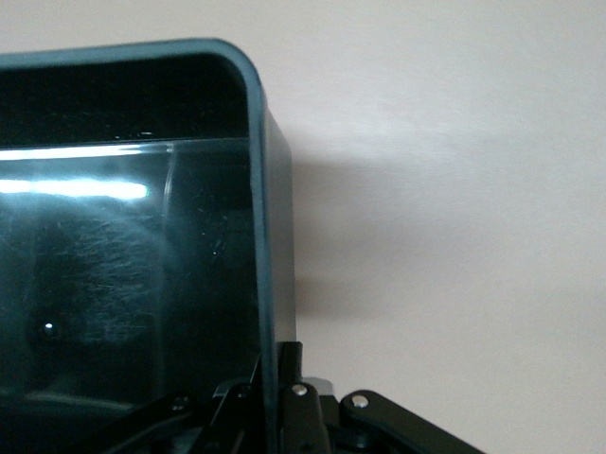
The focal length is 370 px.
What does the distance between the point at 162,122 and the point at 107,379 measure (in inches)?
6.85

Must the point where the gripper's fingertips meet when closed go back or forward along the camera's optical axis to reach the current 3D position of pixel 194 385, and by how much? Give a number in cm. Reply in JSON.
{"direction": "forward", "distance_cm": 6.7}

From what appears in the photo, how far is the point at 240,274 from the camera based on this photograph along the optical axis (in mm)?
220

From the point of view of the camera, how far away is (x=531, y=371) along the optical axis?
265 millimetres

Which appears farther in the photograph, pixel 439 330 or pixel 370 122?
pixel 439 330

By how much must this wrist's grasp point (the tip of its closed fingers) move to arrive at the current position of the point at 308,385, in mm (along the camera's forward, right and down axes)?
(-44, 12, -8)

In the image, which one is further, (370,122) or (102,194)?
(370,122)

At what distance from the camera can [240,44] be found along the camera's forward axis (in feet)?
0.78

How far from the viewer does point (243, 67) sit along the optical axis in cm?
9.2

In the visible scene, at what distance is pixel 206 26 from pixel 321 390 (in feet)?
0.89

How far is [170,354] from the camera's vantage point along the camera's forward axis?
23.0 cm

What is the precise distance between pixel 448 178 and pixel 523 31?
0.328 feet

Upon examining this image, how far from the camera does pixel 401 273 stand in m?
0.26

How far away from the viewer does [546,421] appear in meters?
0.27

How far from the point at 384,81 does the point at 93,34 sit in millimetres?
196

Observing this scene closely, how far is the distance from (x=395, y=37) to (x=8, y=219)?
0.888 ft

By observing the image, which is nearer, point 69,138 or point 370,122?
point 69,138

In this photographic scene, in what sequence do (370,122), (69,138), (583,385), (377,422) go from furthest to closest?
(583,385), (370,122), (69,138), (377,422)

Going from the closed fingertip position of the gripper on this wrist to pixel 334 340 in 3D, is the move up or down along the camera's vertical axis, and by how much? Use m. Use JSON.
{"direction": "down", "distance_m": 0.024}

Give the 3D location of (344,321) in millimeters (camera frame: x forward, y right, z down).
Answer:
(268, 28, 68)

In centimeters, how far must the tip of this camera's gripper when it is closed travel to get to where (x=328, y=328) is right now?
11.1

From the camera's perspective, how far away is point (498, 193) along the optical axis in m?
0.24

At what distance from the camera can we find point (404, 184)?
0.25 m

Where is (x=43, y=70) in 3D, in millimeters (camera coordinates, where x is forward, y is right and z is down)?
(100, -72, -44)

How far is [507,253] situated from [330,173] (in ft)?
0.44

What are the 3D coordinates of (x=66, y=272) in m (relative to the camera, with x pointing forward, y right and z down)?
(0.227, -0.149, 0.028)

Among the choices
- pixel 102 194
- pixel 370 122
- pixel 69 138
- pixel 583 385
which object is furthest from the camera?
pixel 583 385
